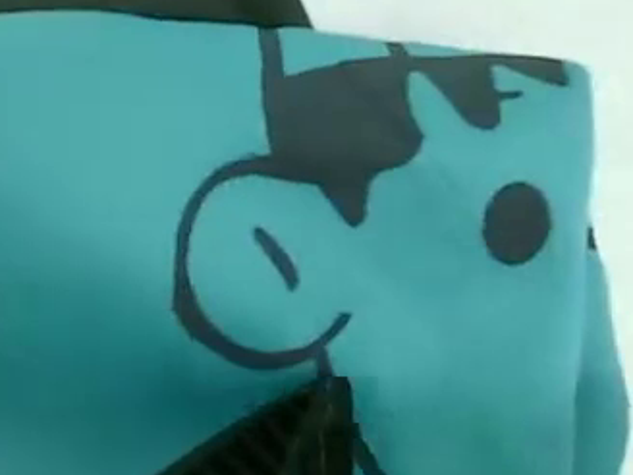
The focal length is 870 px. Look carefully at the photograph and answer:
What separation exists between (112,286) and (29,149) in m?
0.026

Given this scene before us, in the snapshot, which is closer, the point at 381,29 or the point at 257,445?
the point at 257,445

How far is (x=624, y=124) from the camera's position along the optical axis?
172mm

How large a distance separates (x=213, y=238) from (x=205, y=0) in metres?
0.042

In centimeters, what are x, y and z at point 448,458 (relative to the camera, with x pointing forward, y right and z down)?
(14.2, 2.2, 3.7)

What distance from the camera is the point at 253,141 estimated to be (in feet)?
0.484

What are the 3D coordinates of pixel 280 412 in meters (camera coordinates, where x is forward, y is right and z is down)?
(0.122, -0.005, 0.025)

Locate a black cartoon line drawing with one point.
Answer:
[342,207]

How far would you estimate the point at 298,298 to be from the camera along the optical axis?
0.144m

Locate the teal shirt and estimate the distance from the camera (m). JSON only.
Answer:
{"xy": [53, 265], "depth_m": 0.143}

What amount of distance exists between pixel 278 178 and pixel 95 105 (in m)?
0.032

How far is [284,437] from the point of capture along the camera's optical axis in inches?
4.60

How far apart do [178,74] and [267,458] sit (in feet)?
0.225

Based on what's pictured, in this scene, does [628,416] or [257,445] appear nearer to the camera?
[257,445]

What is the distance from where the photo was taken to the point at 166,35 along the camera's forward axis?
0.150m

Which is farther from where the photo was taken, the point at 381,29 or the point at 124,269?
the point at 381,29

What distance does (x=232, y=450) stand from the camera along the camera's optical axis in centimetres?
11.2

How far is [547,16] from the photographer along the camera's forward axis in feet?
0.566

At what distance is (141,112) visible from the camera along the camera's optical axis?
0.484 feet
